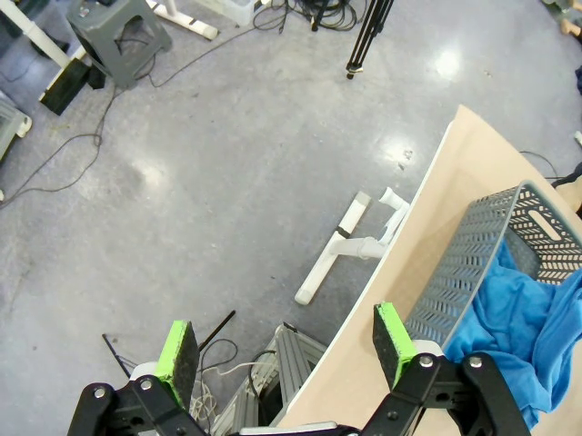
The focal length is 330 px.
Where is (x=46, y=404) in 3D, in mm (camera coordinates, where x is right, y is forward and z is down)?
(-1272, 1174, 955)

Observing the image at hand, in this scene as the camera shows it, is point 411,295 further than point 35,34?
No

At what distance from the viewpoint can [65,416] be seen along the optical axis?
118.2cm

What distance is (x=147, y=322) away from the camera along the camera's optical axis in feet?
4.103

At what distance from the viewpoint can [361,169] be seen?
1347 mm

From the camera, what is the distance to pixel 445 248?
458mm

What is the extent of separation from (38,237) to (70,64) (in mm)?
850

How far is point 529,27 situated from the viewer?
1.523 m

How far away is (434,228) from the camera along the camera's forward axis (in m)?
0.458

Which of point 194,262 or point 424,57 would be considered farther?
point 424,57

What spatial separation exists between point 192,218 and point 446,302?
3.586ft

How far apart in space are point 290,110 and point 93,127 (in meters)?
0.901

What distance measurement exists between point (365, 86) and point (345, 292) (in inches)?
35.64

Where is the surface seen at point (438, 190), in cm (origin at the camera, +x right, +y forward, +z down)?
(22.5, 46.2, -4.8)

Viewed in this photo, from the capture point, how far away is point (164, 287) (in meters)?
1.264

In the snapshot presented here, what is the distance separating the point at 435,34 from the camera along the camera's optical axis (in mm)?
1427

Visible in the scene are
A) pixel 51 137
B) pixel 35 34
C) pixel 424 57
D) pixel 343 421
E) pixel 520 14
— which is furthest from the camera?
pixel 520 14
